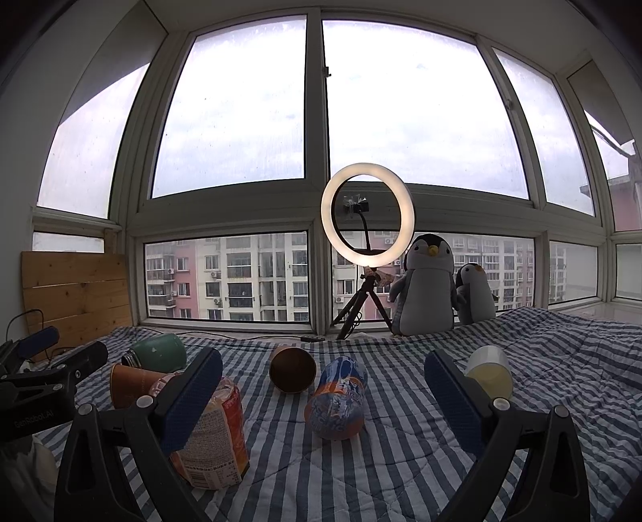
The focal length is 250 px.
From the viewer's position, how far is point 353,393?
9.74 inches

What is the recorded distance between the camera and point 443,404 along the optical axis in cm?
7.9

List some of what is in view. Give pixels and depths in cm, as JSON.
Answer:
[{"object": "blue-orange cup", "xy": [339, 397], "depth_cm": 23.5}, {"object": "tripod", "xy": [366, 286], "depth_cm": 62.8}]

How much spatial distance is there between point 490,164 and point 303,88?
0.757 meters

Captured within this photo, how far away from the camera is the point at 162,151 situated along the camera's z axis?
0.707 m

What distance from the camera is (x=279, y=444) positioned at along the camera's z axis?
226mm

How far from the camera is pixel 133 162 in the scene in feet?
2.203

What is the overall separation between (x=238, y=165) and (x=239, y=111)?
9.04 inches

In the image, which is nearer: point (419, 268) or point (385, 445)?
point (385, 445)

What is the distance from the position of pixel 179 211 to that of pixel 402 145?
0.771 metres

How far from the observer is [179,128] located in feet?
2.300

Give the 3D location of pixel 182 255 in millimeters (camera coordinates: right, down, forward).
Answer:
(-485, -81, 763)

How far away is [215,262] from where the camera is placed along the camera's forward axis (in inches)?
30.03

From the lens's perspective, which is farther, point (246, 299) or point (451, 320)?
point (246, 299)

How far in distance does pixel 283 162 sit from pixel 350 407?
2.302 feet

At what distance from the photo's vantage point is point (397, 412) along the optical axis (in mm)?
282

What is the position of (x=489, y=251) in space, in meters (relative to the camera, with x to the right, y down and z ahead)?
(0.599, -0.096, 0.738)

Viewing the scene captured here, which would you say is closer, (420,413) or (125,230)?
(420,413)
